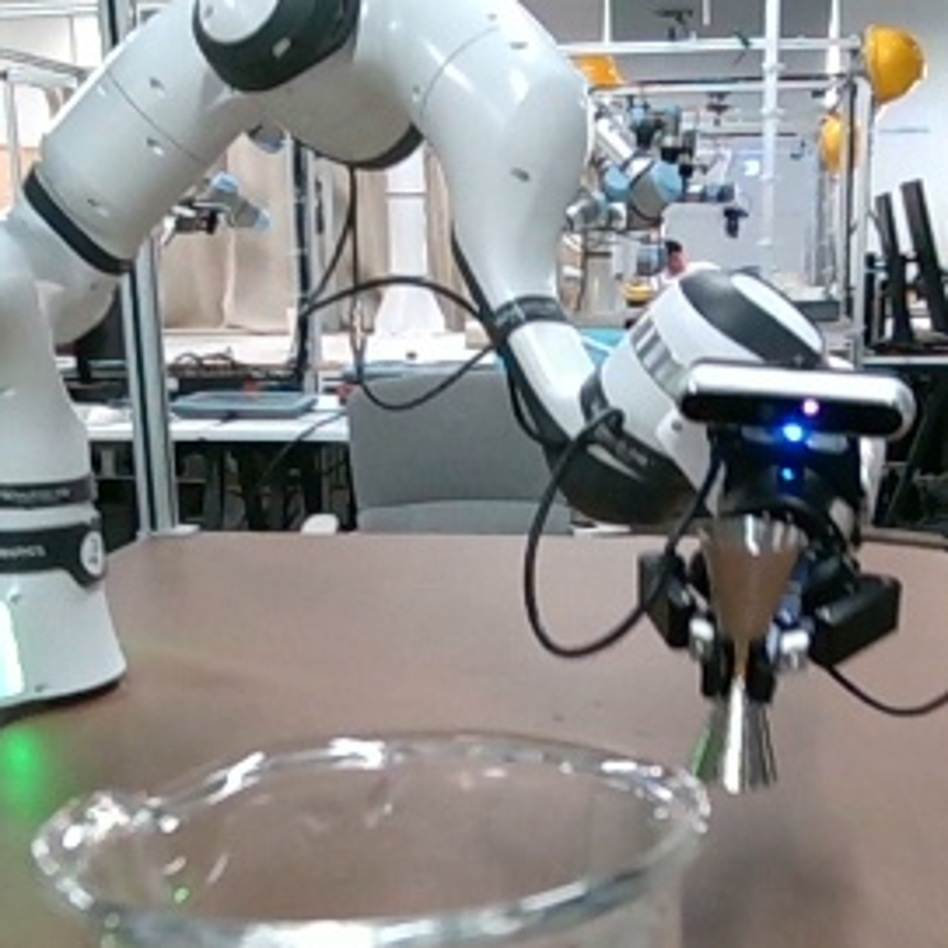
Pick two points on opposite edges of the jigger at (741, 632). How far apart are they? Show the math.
True span ≈ 15.4 cm
Edges: (723, 784), (755, 516)
Span in pixels = √((755 - 723)² + (784 - 516)²) = 270 px
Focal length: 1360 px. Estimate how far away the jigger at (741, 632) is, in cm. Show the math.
Distance = focal length × true span / span in pixels = 1360 × 15.4 / 270 = 77.6 cm
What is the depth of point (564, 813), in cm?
12.5
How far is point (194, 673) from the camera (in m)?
1.209
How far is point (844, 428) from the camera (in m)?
0.732
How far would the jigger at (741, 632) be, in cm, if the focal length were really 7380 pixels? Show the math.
Distance = focal length × true span / span in pixels = 7380 × 15.4 / 270 = 420.9 cm
